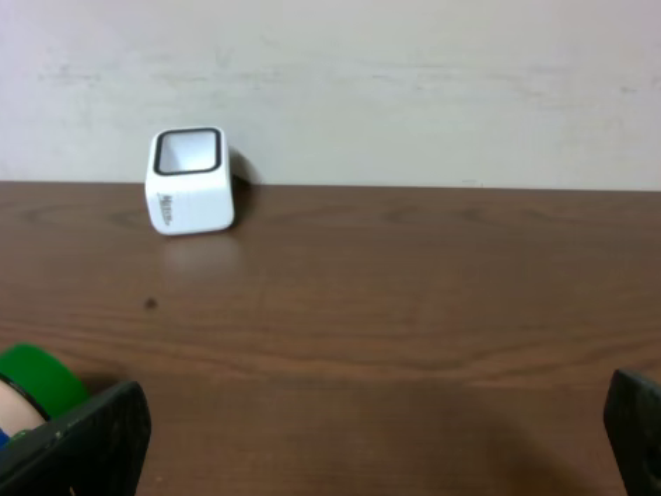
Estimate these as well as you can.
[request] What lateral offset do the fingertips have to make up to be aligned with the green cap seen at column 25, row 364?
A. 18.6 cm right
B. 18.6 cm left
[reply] B
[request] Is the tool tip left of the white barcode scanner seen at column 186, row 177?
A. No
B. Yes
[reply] A
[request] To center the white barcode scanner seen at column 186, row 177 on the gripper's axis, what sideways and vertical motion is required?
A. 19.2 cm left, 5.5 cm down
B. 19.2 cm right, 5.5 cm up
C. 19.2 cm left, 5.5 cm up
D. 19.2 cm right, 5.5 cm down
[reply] A
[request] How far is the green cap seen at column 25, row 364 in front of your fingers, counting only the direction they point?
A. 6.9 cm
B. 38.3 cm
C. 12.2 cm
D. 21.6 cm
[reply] C
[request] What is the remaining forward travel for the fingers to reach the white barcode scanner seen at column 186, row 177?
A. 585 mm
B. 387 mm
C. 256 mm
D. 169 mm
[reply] B
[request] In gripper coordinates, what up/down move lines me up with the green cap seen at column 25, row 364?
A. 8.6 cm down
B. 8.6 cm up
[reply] A
